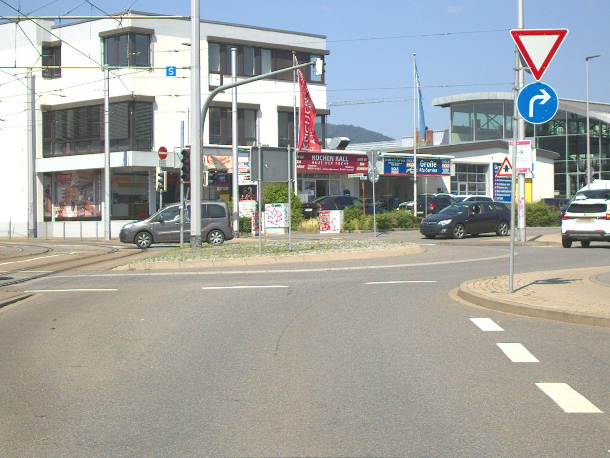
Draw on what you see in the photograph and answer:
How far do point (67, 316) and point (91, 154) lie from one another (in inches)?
2041

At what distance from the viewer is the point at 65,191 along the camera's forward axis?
72251 mm

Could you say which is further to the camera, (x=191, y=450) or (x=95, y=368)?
(x=95, y=368)

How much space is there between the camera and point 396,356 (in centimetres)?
1312

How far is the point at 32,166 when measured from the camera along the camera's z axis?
72.6m

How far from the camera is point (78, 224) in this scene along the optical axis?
234 feet

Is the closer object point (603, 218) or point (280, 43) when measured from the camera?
point (603, 218)

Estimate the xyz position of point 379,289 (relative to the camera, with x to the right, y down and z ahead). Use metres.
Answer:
(1.26, 1.01, 22.03)

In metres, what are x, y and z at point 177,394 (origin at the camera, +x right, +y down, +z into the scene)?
(-1.03, 1.32, 10.57)

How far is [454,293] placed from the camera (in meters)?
20.8

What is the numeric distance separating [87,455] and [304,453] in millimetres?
1324

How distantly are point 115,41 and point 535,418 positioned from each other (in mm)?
61532

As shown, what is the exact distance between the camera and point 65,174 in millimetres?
72279

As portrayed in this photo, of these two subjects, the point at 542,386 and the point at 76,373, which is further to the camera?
the point at 76,373

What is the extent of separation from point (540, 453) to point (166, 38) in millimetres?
61498

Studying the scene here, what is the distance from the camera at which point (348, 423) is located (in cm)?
896

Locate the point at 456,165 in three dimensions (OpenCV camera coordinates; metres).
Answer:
(9.21, -3.81, 79.45)

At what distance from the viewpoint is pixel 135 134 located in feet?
220

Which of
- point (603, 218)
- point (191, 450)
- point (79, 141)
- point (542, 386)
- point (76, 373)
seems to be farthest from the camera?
point (79, 141)

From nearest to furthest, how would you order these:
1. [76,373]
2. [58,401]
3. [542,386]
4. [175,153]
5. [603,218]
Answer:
[58,401], [542,386], [76,373], [603,218], [175,153]

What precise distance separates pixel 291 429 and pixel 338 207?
2058 inches

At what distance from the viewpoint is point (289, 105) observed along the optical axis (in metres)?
73.5

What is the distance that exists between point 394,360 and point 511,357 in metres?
1.16
